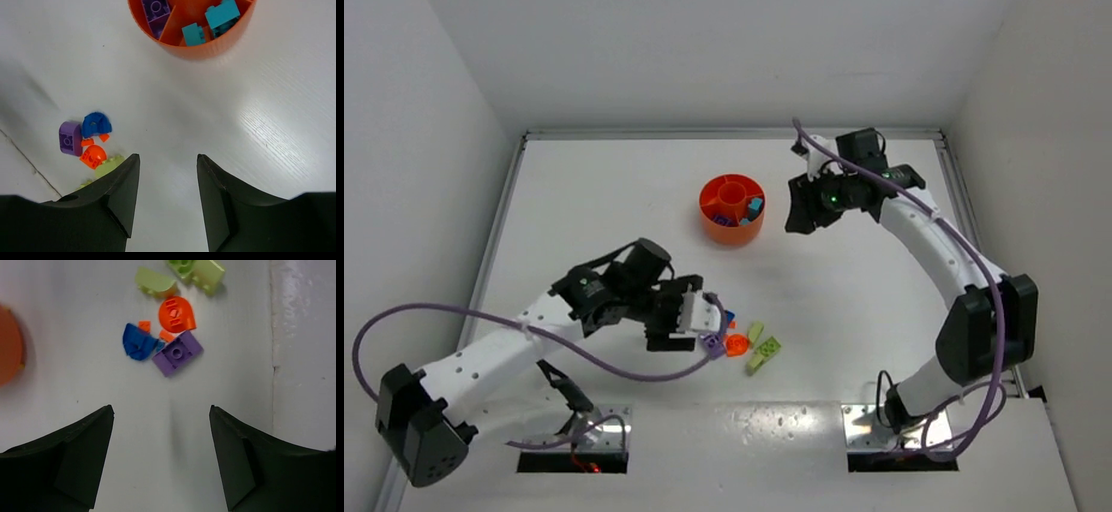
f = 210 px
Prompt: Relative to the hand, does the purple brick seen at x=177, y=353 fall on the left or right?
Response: From what I can see, right.

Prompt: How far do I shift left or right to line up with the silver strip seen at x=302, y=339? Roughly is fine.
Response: Probably 17 cm right.

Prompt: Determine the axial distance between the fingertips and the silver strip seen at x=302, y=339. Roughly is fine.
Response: 12 cm more.

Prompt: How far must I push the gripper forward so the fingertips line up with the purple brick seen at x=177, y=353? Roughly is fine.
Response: Around 12 cm forward.

